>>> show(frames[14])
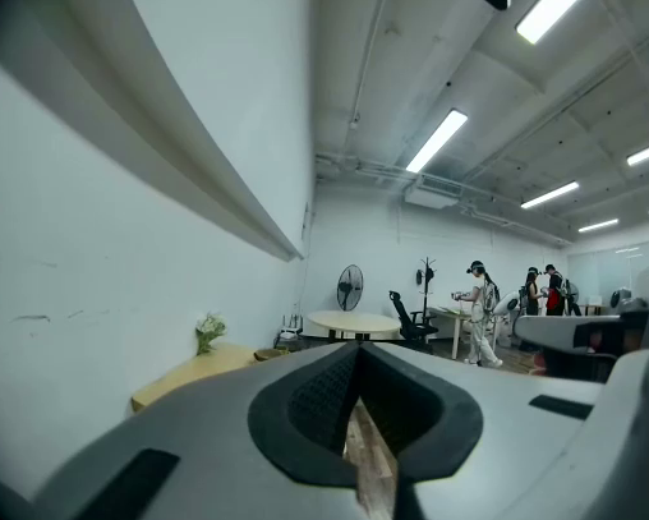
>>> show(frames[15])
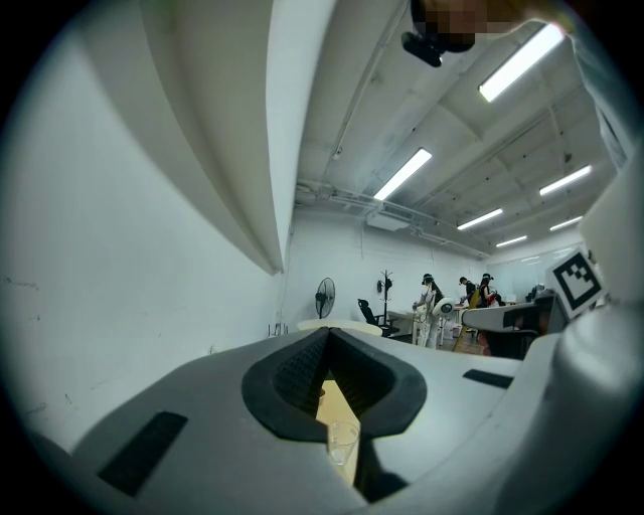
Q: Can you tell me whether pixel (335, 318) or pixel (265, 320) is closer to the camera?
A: Pixel (265, 320).
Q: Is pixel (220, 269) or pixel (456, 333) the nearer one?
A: Pixel (220, 269).
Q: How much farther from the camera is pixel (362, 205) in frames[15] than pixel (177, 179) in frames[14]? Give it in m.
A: 2.77 m.
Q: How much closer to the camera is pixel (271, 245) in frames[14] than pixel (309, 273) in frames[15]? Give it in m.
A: 1.41 m.
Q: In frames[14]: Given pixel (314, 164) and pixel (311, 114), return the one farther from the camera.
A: Pixel (314, 164).
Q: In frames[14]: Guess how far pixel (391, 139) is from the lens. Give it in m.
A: About 2.38 m.
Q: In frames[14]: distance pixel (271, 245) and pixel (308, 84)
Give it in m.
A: About 1.50 m.
